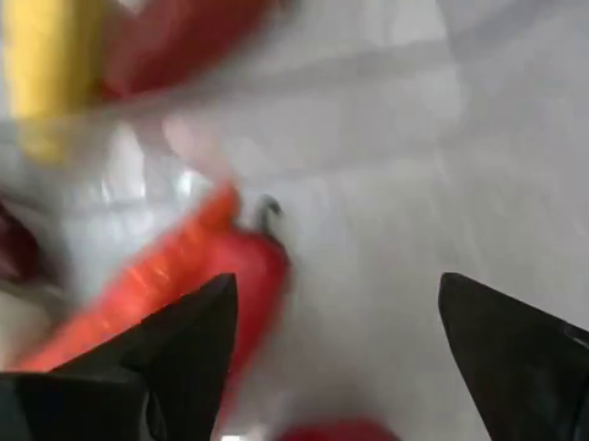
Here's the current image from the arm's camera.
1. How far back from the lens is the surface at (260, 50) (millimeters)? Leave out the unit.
218
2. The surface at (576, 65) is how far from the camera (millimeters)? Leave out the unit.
208
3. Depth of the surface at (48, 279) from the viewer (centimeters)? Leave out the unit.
18.3
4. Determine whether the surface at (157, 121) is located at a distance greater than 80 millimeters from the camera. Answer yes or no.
Yes.
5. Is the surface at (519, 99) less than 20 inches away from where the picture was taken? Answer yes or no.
Yes.
